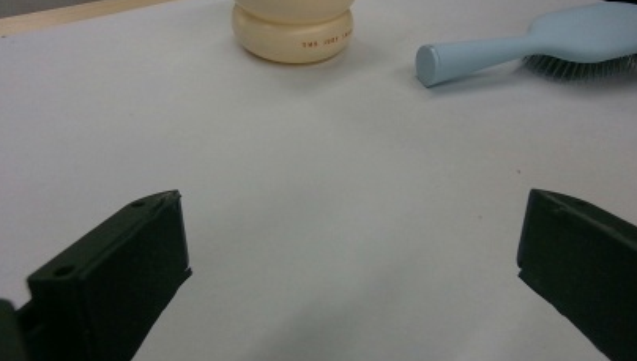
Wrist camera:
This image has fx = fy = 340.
Please compute the straight-line distance between the surface at [450, 300] and the surface at [298, 152].
roughly 11.7 cm

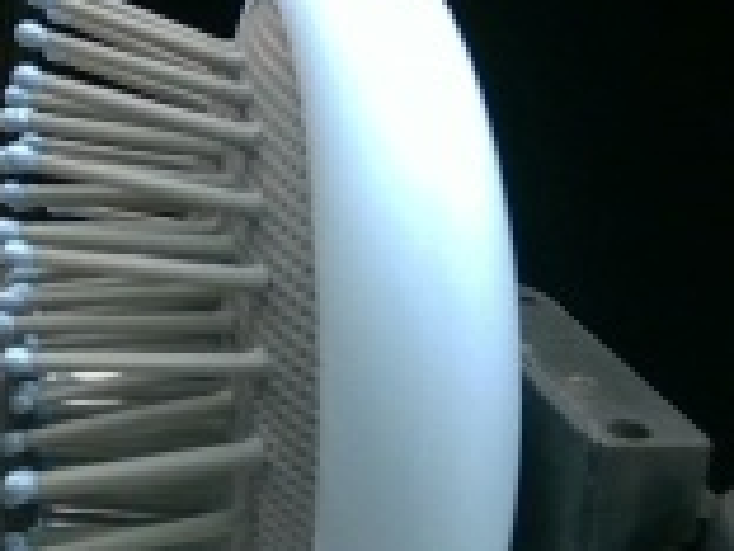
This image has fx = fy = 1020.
Please compute the straight-line distance between the surface at [378, 478] and the surface at [39, 515].
roughly 3.0 cm

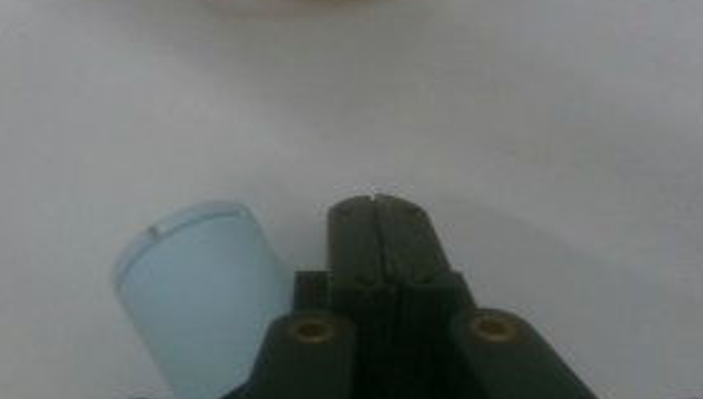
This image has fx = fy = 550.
Please compute the straight-line distance between the surface at [61, 352] and the surface at [676, 284].
roughly 13.9 cm

